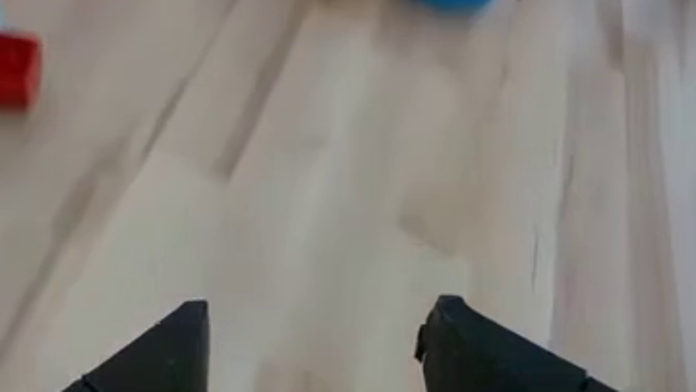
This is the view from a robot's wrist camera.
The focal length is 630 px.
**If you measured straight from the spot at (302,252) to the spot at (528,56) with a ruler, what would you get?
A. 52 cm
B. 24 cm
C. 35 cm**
B.

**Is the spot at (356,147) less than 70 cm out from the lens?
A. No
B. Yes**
B.

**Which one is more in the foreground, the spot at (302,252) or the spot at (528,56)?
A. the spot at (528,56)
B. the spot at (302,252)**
B.

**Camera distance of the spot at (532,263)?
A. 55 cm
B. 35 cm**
B.

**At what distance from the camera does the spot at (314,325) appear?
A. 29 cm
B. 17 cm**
A.

